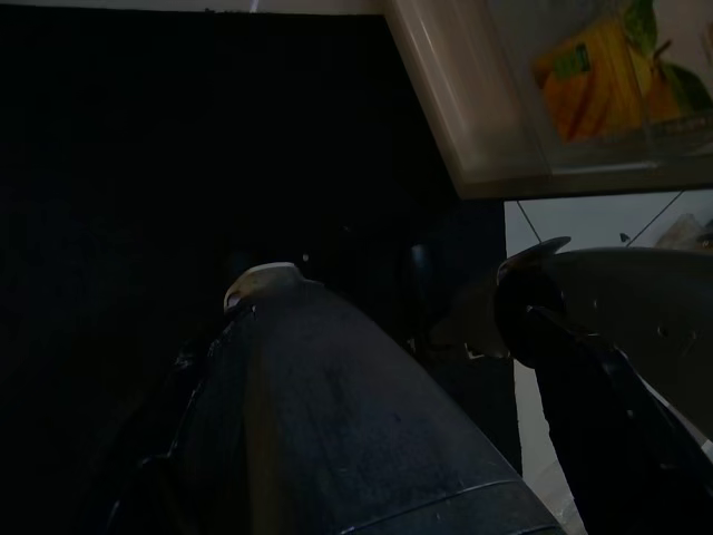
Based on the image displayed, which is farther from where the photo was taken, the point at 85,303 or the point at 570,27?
the point at 85,303

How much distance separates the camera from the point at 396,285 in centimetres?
65.9

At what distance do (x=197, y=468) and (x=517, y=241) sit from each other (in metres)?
0.722

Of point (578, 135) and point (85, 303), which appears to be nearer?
point (578, 135)

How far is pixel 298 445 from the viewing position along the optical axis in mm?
103

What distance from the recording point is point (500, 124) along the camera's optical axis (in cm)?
53.1

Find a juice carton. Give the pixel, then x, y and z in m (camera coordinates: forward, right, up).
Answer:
(596, 77), at (0.318, 0.173, 0.138)

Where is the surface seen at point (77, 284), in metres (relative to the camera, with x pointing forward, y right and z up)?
(0.524, -0.335, -0.021)

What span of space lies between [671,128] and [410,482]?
1.101 ft

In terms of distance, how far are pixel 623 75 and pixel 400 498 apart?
32.4 cm

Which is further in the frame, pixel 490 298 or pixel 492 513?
pixel 490 298

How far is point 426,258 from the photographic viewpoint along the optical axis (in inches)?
26.13

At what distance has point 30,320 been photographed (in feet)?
1.684

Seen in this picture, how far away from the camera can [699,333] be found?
0.187 meters

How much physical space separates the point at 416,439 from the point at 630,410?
43mm

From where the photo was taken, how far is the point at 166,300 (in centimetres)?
56.1

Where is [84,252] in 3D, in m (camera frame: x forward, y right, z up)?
(0.522, -0.326, 0.018)

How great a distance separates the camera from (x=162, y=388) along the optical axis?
0.076 metres
